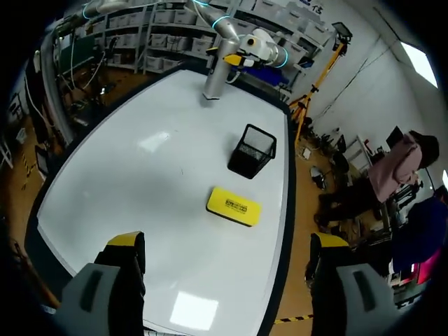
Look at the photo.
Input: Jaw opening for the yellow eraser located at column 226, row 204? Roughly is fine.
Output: It measures about 2 inches.
